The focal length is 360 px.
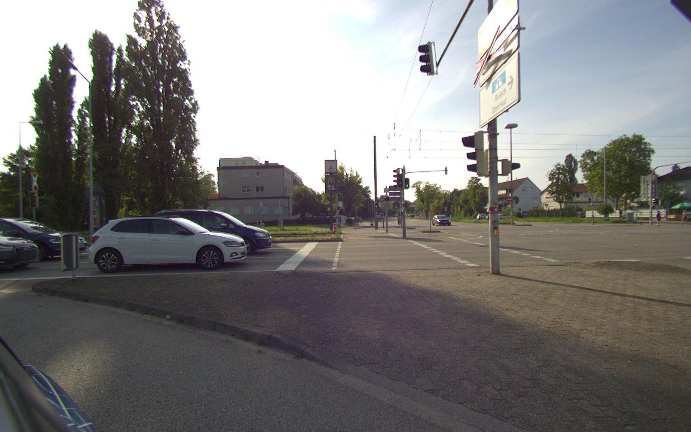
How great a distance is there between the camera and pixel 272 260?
11.5 meters

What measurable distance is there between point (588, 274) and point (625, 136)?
74698 millimetres

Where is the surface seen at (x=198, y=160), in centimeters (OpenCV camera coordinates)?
(-2158, -812, 5481)

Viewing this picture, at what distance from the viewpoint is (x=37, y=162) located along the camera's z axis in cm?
4956

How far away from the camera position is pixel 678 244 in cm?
1372

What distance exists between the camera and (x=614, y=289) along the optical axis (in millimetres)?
6209

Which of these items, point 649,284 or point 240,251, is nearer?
point 649,284

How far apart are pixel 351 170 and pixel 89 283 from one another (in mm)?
56473

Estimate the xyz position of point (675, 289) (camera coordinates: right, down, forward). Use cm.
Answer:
(582, 126, 622)

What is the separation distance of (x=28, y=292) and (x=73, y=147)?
197 feet

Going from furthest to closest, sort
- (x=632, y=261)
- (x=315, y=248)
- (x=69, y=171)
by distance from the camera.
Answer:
(x=69, y=171), (x=315, y=248), (x=632, y=261)

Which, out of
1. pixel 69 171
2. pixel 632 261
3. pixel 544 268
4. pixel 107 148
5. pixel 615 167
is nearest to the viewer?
pixel 544 268

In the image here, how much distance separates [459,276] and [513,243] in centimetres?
927

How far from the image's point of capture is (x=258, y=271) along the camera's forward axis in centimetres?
930

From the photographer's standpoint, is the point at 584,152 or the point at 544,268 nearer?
the point at 544,268

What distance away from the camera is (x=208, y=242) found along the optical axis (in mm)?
9505

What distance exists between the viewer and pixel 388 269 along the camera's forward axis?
9279 mm

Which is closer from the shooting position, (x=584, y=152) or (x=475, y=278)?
(x=475, y=278)

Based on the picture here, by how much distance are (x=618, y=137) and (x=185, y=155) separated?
238ft

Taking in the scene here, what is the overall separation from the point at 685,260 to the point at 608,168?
6668 cm

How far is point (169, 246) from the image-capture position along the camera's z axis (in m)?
9.40

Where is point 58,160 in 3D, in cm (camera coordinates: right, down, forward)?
(-3896, -737, 4973)

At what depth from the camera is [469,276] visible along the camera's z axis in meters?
7.87
